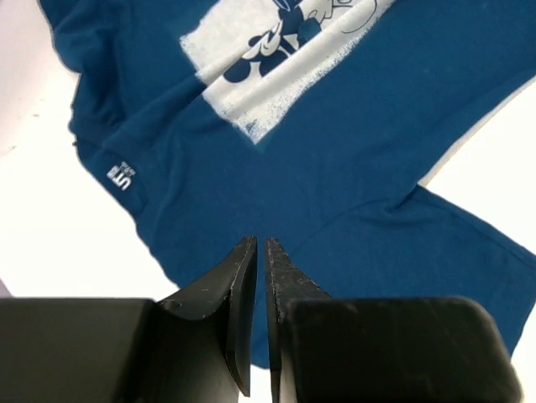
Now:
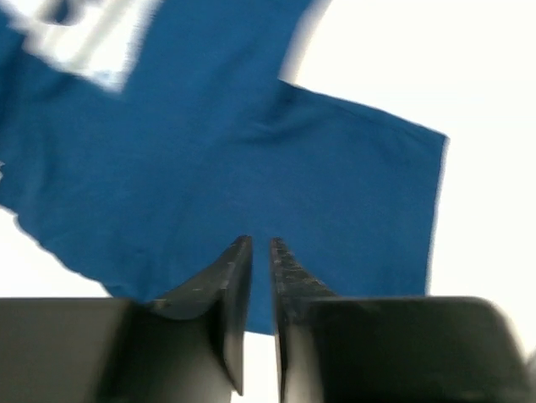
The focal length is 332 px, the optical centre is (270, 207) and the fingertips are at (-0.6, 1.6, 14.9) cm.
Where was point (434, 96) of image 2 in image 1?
out of view
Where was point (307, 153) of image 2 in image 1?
[415, 244]
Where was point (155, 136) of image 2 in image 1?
[282, 190]
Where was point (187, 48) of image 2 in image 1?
[333, 128]
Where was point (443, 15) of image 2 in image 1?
out of view
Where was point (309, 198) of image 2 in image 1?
[406, 282]
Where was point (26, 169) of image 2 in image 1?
[159, 184]
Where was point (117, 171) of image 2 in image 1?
[238, 208]
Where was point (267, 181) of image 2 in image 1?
[372, 257]
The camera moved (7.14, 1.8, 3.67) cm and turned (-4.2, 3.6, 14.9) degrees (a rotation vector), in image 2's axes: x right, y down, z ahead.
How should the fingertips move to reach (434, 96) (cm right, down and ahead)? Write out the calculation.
In image 1: out of view, so can't triangulate
Estimated depth ~ 19.7 cm
Right of the camera = (x - centre x) * depth / focal length = (434 - 270) * 19.7 / 332 = 9.7 cm
Down from the camera = (y - centre y) * depth / focal length = (96 - 207) * 19.7 / 332 = -6.6 cm
Offset = (right, down, depth) - fingertips = (9.7, -6.6, 19.7) - (-0.6, 1.6, 14.9) = (10.3, -8.2, 4.8) cm
If I closed now, would that point be between the fingertips? no
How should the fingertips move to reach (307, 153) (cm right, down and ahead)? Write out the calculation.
In image 1: (415, 244)
Lens distortion: small
Corrected for the turn = (415, 244) rotated by (4.2, -3.6, -14.9) degrees = (392, 184)
Shift in x = 392 - 307 = 85 px
Pixels from centre = 392 - 270 = 122 px
Depth = (focal length * move right - pixels from centre * move ahead) / shift = (332 * 7.14 - 122 * 3.67) / 85 = (2370.48 - 447.74) / 85 = 1922.74 / 85 = 22.6 cm
Right of the camera = (x - centre x) * depth / focal length = (307 - 270) * 22.6 / 332 = 2.5 cm
Down from the camera = (y - centre y) * depth / focal length = (153 - 207) * 22.6 / 332 = -3.7 cm
Offset = (right, down, depth) - fingertips = (2.5, -3.7, 22.6) - (-0.6, 1.6, 14.9) = (3.1, -5.3, 7.7) cm
If I closed now, would that point be between the fingertips? no
